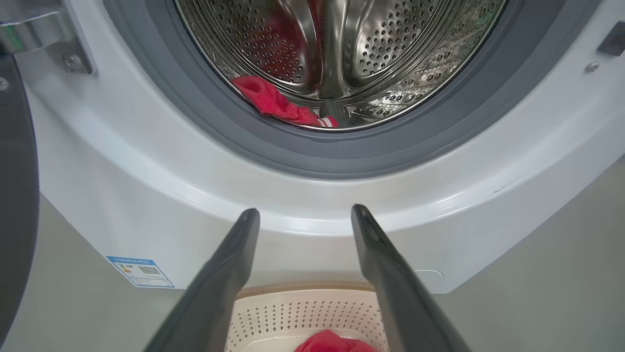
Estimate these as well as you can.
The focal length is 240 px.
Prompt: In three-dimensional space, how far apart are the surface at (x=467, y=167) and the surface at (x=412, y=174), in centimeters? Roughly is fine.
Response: 5 centimeters.

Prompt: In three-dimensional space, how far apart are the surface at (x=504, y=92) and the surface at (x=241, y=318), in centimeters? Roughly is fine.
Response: 39 centimeters.

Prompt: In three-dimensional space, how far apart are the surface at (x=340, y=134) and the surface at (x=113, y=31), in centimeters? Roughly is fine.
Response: 20 centimeters.

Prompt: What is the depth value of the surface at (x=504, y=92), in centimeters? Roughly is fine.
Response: 18 centimeters.

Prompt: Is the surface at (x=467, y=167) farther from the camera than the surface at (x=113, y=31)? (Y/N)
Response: Y.

